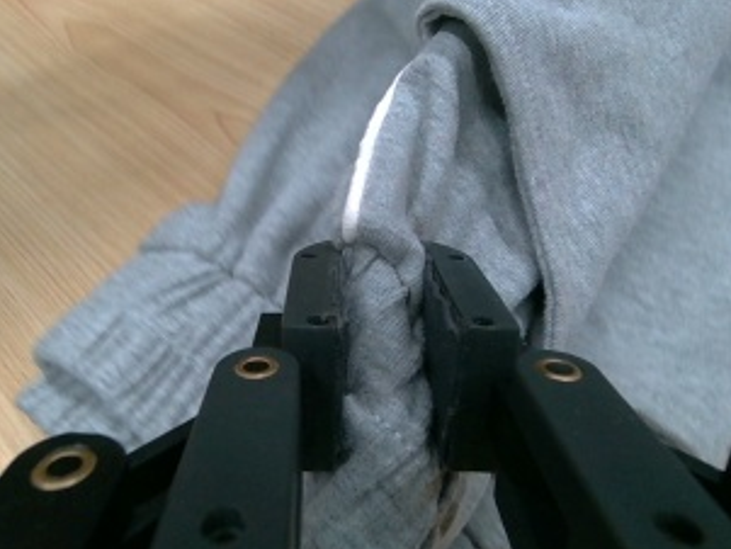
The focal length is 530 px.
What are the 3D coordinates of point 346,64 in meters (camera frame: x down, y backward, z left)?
(-0.091, -0.226, 0.009)

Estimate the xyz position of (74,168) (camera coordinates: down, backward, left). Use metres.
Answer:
(-0.043, -0.209, 0.120)

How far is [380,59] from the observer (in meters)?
0.227

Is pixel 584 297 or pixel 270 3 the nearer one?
pixel 584 297

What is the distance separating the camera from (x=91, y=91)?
0.237 m

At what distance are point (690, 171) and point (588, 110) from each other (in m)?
0.069

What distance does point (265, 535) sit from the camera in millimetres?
46

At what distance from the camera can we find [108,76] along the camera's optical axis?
0.243 meters

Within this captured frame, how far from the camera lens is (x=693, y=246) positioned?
17.8cm

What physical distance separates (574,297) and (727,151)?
121mm

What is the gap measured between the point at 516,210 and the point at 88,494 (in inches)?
4.67

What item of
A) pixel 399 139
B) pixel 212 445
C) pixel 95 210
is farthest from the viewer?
pixel 95 210

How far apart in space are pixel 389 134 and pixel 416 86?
21 millimetres

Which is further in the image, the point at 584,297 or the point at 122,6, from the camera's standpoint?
the point at 122,6

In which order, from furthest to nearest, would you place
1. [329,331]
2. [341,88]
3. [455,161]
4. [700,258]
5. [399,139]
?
1. [341,88]
2. [700,258]
3. [455,161]
4. [399,139]
5. [329,331]

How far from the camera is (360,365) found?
0.096 meters

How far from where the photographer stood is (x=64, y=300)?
17.4 cm

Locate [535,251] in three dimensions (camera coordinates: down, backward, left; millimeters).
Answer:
(-6, -133, -42)

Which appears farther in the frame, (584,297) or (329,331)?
(584,297)

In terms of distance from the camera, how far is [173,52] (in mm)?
252

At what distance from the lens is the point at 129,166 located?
208 mm

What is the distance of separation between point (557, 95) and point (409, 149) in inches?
1.99

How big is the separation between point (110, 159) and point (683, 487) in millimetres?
220
